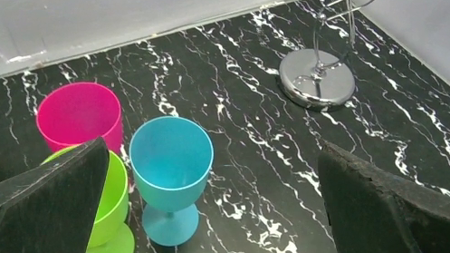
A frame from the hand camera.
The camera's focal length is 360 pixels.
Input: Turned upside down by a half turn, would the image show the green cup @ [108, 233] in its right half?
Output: yes
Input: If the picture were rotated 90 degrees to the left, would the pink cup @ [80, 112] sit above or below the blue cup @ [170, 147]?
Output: below
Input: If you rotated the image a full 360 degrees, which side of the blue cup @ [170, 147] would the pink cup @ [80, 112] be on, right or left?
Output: left
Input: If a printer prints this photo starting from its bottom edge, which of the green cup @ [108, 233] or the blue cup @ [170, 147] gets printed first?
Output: the green cup
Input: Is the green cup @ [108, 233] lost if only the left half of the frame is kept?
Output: no
